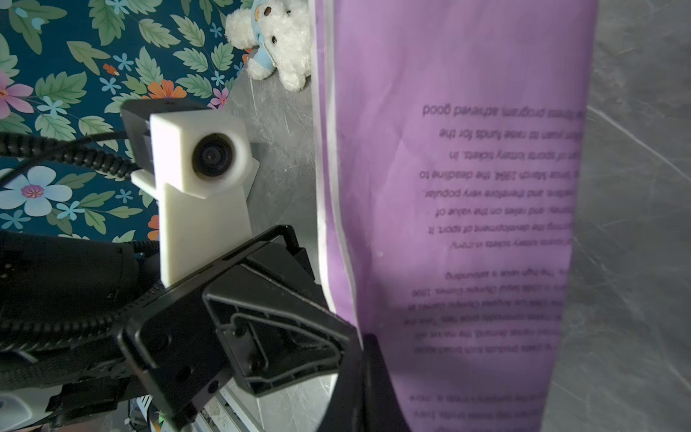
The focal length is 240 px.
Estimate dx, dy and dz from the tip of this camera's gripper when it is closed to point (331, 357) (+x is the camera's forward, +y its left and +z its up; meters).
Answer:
(0.008, 0.011, -0.008)

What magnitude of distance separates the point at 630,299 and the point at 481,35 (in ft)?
0.83

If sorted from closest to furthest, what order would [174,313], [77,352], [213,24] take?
[174,313], [77,352], [213,24]

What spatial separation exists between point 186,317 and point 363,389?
0.09 m

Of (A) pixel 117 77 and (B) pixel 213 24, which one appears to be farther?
(B) pixel 213 24

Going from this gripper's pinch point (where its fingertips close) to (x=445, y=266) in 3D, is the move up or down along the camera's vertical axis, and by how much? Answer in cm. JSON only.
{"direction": "up", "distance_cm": 3.3}

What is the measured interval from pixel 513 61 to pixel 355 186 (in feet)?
0.19

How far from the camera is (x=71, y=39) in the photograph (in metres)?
0.43

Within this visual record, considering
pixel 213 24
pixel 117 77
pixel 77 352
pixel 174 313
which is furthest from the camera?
pixel 213 24

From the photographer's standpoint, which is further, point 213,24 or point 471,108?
point 213,24

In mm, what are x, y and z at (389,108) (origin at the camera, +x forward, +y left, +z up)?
(73, -10, 29)

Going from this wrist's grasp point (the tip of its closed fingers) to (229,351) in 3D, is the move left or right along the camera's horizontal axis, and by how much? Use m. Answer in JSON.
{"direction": "left", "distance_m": 0.062}

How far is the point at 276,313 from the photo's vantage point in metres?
0.11

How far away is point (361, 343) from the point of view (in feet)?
0.28

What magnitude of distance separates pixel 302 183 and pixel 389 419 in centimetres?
36.4

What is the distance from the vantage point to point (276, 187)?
0.42 meters

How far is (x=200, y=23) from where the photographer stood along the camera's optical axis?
1.889 feet

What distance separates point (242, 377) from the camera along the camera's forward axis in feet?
0.40

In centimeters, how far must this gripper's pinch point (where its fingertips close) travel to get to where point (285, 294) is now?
4.0

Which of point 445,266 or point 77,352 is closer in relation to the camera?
point 445,266

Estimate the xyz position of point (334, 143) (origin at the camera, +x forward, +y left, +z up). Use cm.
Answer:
(7.7, 0.7, 2.0)

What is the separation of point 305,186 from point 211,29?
0.52m

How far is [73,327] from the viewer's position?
0.429 ft

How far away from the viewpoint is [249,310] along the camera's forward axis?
11.3 cm

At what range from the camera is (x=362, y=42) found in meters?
0.07

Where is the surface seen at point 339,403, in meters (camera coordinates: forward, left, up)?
(0.062, 0.004, -0.047)

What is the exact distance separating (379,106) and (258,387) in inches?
5.34
